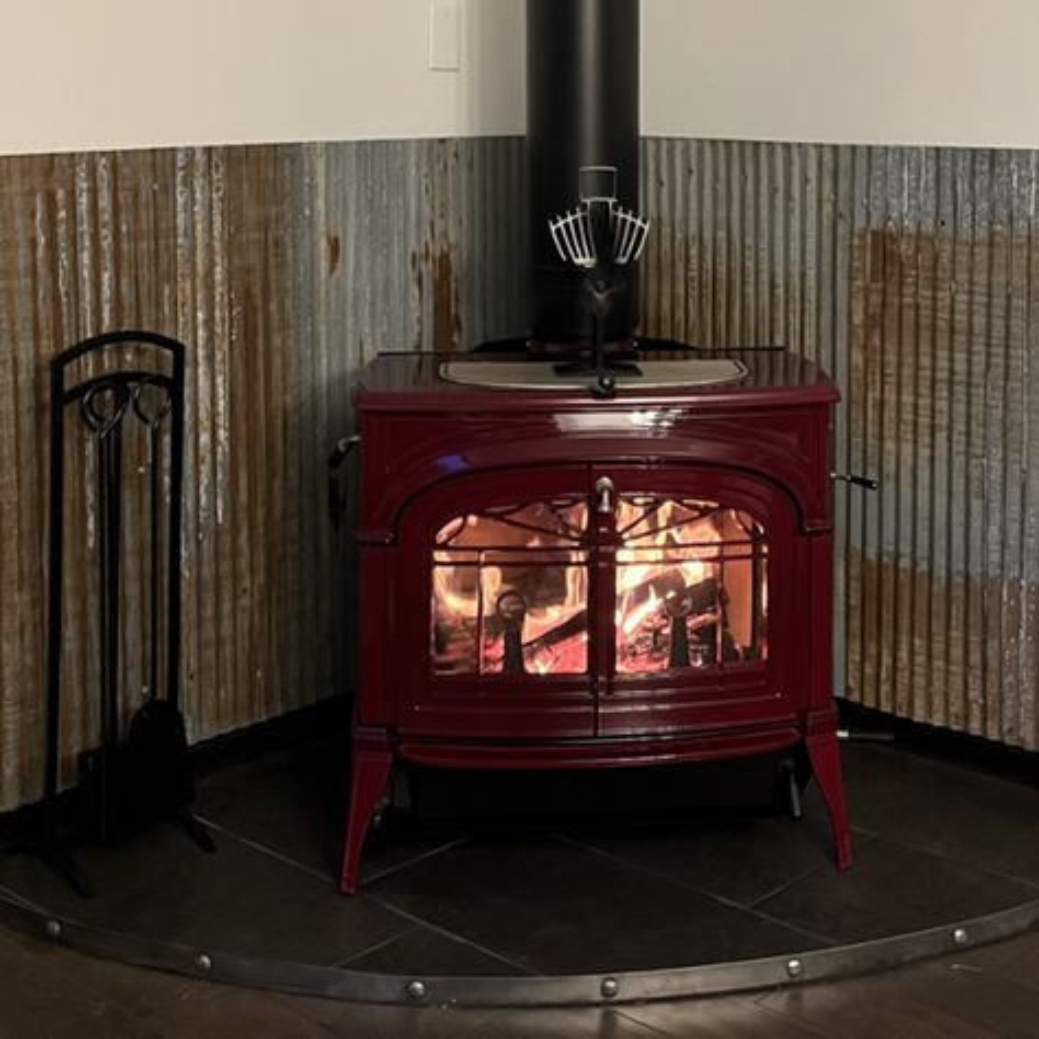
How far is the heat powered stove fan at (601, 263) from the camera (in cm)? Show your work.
Edges: (598, 164), (598, 394)
Actual size ≈ 33.9 cm
Apparent size = 394 − 164 = 230 px
Focal length ≈ 2000 px
Depth = focal length × actual size ÷ apparent size = 2000 × 33.9 ÷ 230 = 294.8 cm
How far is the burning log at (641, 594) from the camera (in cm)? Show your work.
Edges: (527, 643), (718, 600)
Actual size ≈ 26.5 cm
Apparent size = √((718 − 527)² + (643 − 600)²) = 196 px
Depth = focal length × actual size ÷ apparent size = 2000 × 26.5 ÷ 196 = 270.4 cm
